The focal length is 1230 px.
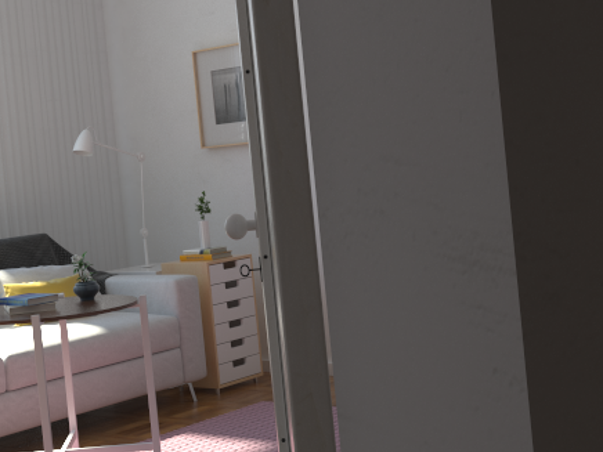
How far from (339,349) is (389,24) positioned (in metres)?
0.16

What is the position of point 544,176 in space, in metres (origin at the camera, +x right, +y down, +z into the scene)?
(0.11, -0.02, 0.57)

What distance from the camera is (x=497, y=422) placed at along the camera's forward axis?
554mm

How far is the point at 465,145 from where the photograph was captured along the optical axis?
549 millimetres

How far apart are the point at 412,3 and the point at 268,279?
1.54 ft

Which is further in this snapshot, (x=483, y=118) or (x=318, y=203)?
(x=318, y=203)

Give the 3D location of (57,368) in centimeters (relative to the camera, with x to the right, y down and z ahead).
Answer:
(-101, 59, 504)

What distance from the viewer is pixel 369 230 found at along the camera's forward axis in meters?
0.58

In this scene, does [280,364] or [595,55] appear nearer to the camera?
[595,55]

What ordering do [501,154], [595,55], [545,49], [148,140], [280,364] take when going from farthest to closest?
[148,140], [280,364], [595,55], [545,49], [501,154]

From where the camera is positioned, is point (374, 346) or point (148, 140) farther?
point (148, 140)

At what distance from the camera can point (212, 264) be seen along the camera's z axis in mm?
6300

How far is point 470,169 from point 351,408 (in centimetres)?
13

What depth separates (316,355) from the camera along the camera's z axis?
0.60 m

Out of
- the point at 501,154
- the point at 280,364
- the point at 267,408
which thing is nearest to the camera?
the point at 501,154

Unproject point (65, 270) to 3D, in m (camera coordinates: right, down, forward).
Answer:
(-1.13, 0.22, 5.83)

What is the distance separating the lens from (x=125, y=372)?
536cm

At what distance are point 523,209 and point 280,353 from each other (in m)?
0.49

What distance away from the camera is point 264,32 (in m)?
0.59

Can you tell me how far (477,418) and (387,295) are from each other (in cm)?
7

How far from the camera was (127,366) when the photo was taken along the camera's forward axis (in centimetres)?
538

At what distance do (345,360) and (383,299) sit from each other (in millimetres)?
39

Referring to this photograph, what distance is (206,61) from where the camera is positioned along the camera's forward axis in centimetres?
646
